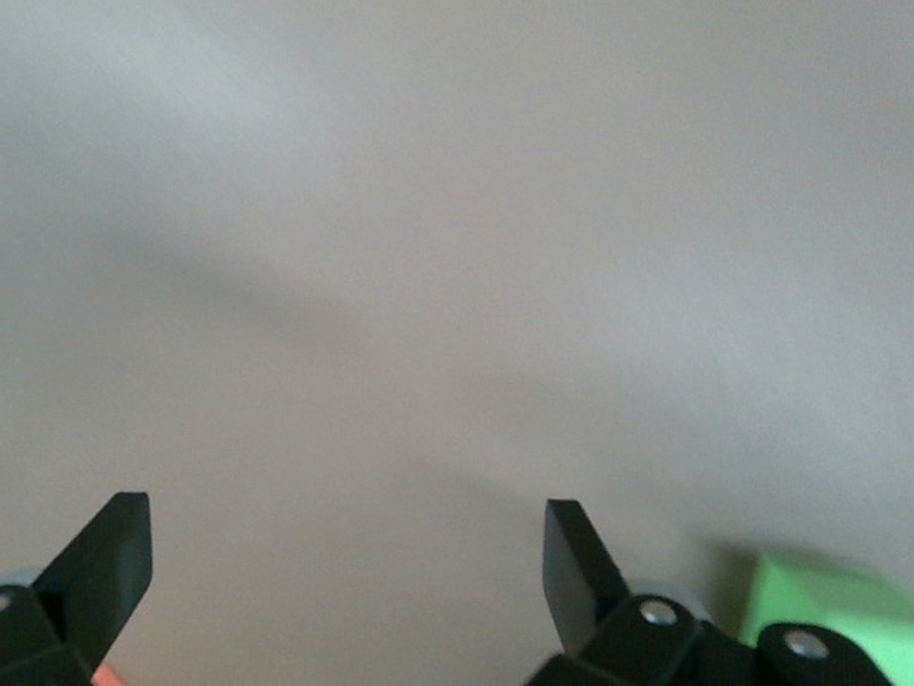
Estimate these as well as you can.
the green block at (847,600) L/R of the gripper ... right
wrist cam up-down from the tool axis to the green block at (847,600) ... down by 9 centimetres
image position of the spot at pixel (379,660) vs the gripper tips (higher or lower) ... lower
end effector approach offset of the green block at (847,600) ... 12 centimetres
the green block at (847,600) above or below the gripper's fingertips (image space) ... below
